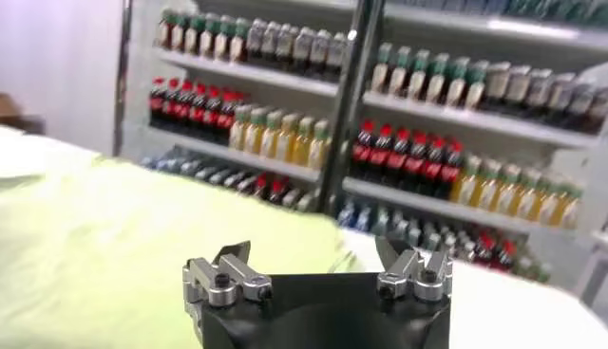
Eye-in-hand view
Prompt: Who is nearer to the camera, the spot at pixel column 426, row 107 or the spot at pixel column 580, row 176?
Response: the spot at pixel column 426, row 107

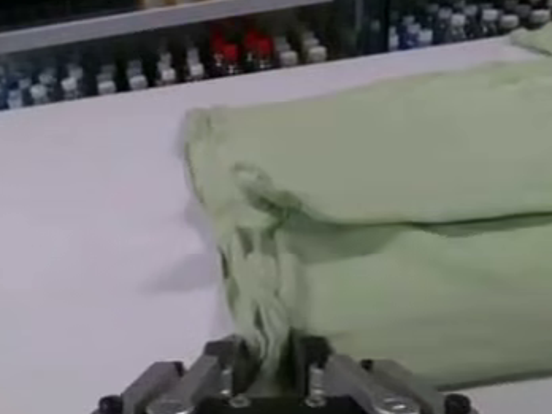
Prompt: Who is nearer to the camera, the spot at pixel column 497, row 29 or the spot at pixel column 15, row 119?
Response: the spot at pixel column 15, row 119

